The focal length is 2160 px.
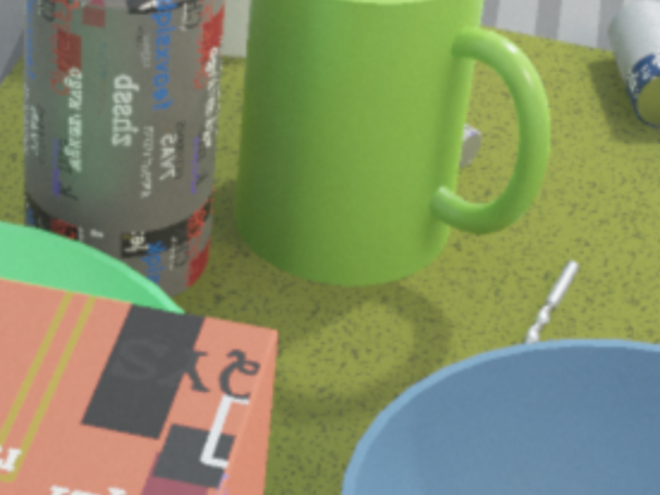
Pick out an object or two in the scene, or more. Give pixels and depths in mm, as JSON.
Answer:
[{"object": "jar", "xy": [125, 63], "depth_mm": 650}]

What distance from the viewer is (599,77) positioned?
85.3cm

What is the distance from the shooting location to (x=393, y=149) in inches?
27.73

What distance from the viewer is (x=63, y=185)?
0.682 m

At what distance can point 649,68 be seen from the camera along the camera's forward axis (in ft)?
2.679
